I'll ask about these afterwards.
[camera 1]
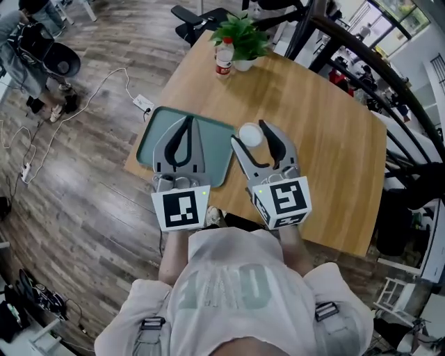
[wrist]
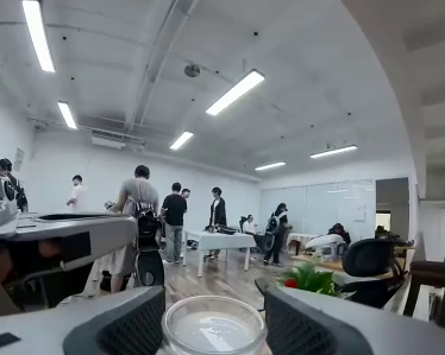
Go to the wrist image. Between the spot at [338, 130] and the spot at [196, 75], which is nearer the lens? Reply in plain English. The spot at [196, 75], by the look of it.
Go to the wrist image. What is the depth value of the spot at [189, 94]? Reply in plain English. Roughly 3.83 m from the viewpoint.
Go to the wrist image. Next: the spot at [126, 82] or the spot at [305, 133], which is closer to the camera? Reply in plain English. The spot at [126, 82] is in front.
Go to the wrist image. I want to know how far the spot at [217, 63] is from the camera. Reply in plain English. It's 2.95 m away.
